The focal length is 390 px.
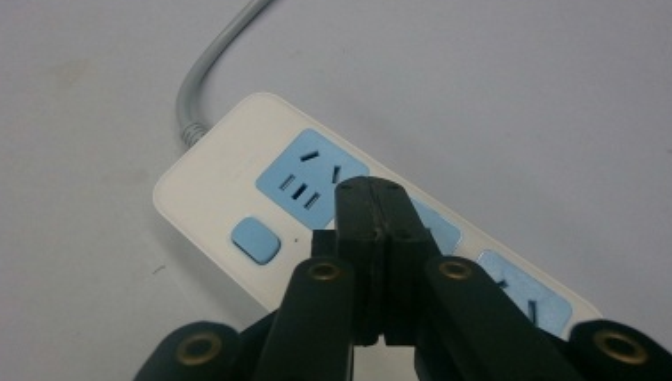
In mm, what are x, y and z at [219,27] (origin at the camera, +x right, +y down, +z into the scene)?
(-70, -98, 231)

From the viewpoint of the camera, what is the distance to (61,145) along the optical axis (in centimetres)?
20.1

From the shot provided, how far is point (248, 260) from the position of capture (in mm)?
142

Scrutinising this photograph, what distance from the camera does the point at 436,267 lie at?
72 millimetres

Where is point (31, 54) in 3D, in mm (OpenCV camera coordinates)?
(-183, -82, 228)

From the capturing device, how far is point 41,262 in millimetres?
175

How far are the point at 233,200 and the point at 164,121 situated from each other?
0.08m

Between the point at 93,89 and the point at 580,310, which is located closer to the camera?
the point at 580,310

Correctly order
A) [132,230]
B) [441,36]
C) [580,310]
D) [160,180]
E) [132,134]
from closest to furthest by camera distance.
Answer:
[580,310] → [160,180] → [132,230] → [132,134] → [441,36]

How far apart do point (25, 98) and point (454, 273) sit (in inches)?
9.94

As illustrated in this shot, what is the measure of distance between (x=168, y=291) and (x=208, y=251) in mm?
41

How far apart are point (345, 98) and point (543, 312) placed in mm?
134

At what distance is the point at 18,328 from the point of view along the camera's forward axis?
16.4 centimetres

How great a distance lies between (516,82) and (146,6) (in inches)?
8.95

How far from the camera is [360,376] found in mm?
114

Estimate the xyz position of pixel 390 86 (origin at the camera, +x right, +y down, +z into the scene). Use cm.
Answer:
(2.9, -5.6, 20.8)

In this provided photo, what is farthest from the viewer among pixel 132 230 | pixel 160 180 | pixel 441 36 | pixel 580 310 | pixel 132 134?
pixel 441 36

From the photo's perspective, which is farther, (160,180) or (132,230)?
(132,230)

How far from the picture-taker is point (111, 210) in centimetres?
18.4

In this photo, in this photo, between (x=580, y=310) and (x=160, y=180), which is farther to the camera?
(x=160, y=180)

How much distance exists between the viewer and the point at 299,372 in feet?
0.16

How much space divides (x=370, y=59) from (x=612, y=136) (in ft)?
0.42

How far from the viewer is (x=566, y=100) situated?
0.20 m
